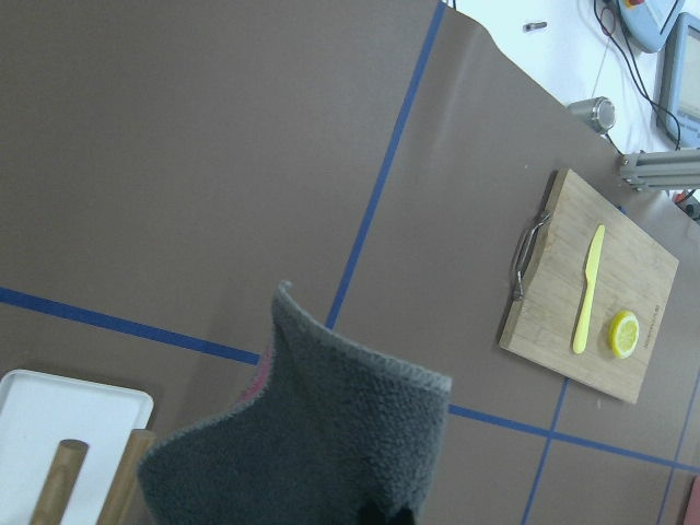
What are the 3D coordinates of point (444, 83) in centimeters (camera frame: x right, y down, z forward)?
(9.9, -19.2, 53.8)

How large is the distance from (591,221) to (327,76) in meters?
0.41

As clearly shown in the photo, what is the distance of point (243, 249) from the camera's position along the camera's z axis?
0.44m

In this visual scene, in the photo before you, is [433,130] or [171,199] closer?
[171,199]

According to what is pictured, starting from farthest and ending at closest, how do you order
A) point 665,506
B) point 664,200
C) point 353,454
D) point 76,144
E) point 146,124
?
point 665,506, point 664,200, point 146,124, point 76,144, point 353,454

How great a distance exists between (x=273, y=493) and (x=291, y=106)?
37.0 cm

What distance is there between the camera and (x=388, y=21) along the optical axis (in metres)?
0.49

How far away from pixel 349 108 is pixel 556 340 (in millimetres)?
403

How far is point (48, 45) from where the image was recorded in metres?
0.35

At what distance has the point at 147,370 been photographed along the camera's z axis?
406 mm

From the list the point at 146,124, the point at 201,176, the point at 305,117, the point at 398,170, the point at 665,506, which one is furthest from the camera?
the point at 665,506

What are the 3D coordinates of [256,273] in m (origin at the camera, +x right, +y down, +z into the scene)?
(-0.083, 0.007, 0.447)

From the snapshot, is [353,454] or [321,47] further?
[321,47]

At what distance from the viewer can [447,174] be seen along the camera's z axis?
0.55 meters

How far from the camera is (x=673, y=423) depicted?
889 millimetres

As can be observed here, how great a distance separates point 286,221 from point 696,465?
0.96 metres

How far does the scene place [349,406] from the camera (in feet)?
0.39

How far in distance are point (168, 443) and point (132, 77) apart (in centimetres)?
31.5

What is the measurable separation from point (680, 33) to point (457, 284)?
72.1 centimetres

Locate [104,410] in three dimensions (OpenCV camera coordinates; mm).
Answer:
(-189, 112, 390)

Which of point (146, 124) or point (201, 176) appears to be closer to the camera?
point (146, 124)

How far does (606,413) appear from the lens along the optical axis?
0.77 m

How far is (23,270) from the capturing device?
1.163 feet
